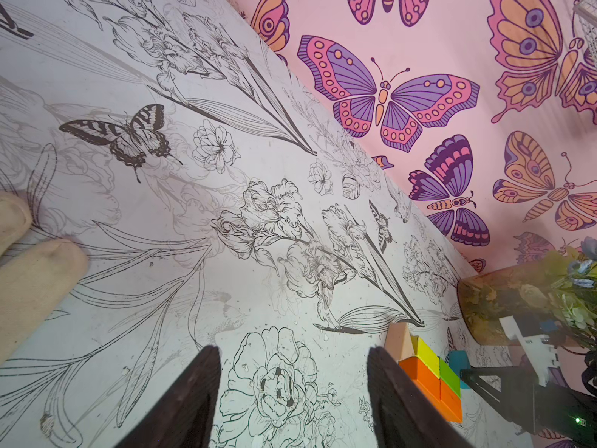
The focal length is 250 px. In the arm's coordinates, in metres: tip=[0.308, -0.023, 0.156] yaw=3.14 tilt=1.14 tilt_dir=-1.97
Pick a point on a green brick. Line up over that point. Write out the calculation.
Green brick: pixel (447, 374)
Spot straight below the gripper: (171, 368)
Gap right in the picture ≈ 0.396 m
Gap up in the picture ≈ -0.006 m
Picture right, in the arm's axes = (cos(yaw), sin(yaw)) = (cos(3.14), sin(3.14)) = (-1.000, 0.002)
Picture up, in the arm's axes = (-sin(yaw), cos(yaw)) = (-0.002, -1.000)
Move = gap right * picture right + gap up * picture up = 0.396 * (-1.000, 0.002) + (-0.006) * (-0.002, -1.000) = (-0.396, 0.007) m
Target = tip + move = (0.308, -0.023) + (-0.396, 0.007) = (-0.088, -0.016) m
Length of the move = sqrt((-0.396)^2 + 0.007^2) = 0.396 m
Lined up already (within 0.02 m)? 0.396 >= 0.02, so no
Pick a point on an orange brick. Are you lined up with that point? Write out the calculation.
Orange brick: pixel (450, 399)
Spot straight below the gripper: (171, 368)
Gap right in the picture ≈ 0.383 m
Gap up in the picture ≈ -0.035 m
Picture right, in the arm's axes = (cos(yaw), sin(yaw)) = (cos(3.14), sin(3.14)) = (-1.000, 0.002)
Picture up, in the arm's axes = (-sin(yaw), cos(yaw)) = (-0.002, -1.000)
Move = gap right * picture right + gap up * picture up = 0.383 * (-1.000, 0.002) + (-0.035) * (-0.002, -1.000) = (-0.383, 0.036) m
Target = tip + move = (0.308, -0.023) + (-0.383, 0.036) = (-0.075, 0.013) m
Length of the move = sqrt((-0.383)^2 + 0.036^2) = 0.385 m
Lined up (within 0.02 m)? 0.385 >= 0.02, so no
